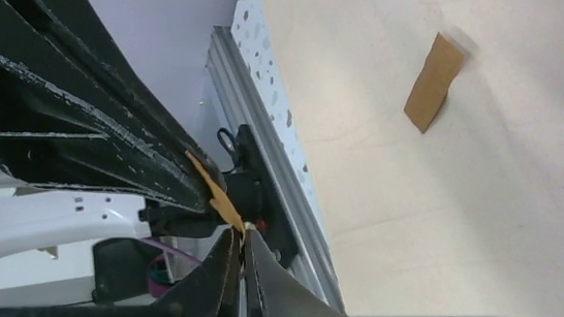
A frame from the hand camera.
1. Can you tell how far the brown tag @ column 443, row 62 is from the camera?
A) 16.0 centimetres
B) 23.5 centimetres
B
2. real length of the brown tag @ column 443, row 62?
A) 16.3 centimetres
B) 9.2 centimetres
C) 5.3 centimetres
C
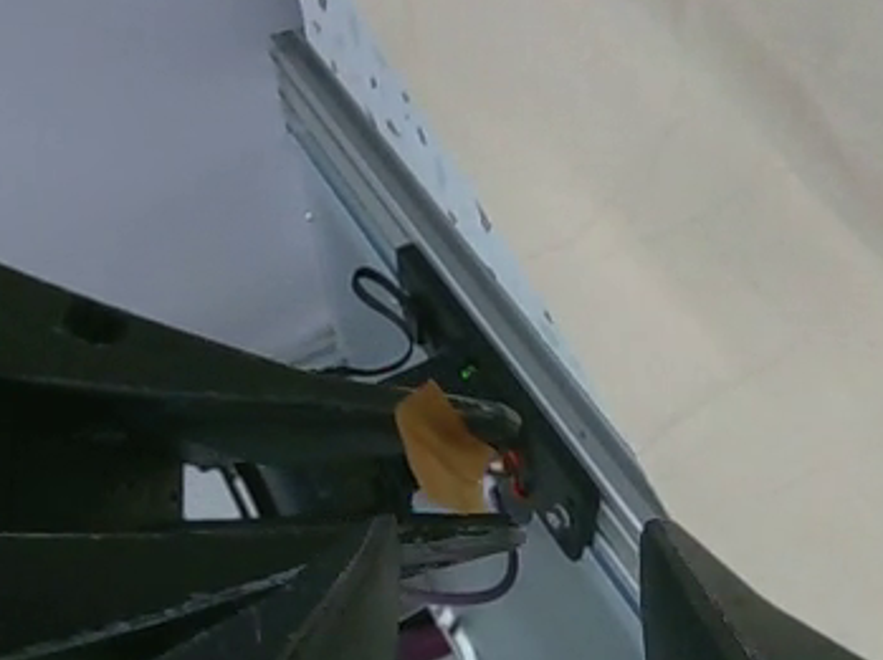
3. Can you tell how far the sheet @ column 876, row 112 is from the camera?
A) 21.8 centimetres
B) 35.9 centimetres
A
